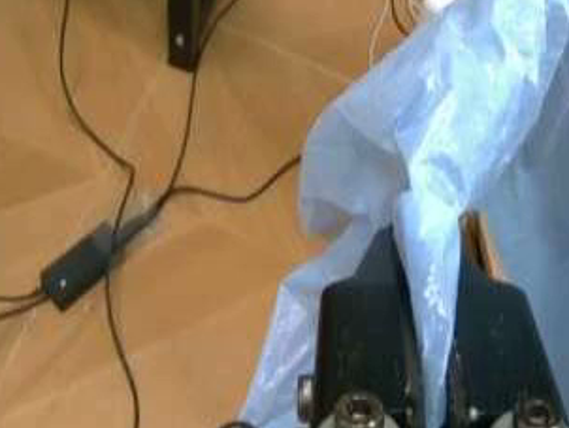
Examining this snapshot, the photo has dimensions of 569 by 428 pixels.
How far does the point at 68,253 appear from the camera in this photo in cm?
103.0

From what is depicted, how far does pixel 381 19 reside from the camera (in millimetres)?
1483

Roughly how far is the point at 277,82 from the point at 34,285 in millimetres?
569

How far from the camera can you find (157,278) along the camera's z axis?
106.4 centimetres

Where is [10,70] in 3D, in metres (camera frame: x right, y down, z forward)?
(-0.509, -0.199, 1.241)

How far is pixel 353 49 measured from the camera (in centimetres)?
141.3

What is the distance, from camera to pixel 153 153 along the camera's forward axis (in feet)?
3.91

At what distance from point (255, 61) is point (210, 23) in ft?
0.40

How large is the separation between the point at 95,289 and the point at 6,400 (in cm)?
18.1

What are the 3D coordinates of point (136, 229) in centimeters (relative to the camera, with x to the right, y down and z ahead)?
(-24.8, 2.1, 109.3)

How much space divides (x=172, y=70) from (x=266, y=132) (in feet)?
0.71

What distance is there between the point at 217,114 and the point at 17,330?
480mm

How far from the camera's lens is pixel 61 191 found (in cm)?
112.4

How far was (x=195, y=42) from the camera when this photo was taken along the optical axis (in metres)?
1.26

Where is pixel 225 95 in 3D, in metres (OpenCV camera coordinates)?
(-0.114, -0.179, 1.289)

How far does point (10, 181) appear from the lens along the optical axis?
3.670 ft

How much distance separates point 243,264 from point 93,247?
24.7cm

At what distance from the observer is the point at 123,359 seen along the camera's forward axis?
0.99 metres
